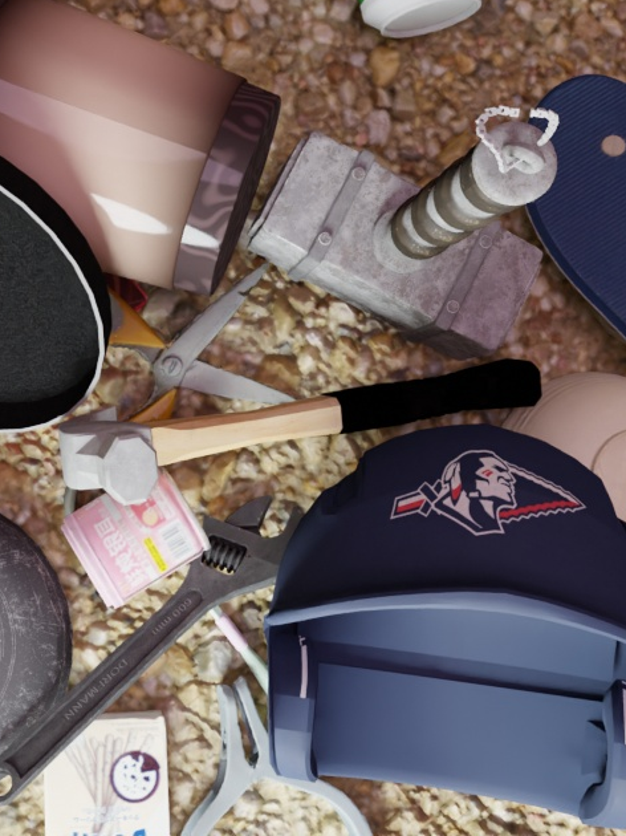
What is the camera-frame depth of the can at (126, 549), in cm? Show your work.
Opposite edges: (80, 565), (185, 500)
Physical size parallel to the image plane ≈ 8.0 cm
Apparent size = √((185 - 80)² + (565 - 500)²) = 123 px
Focal length ≈ 1220 px
Depth = focal length × physical size / apparent size = 1220 × 8.0 / 123 = 79.3 cm
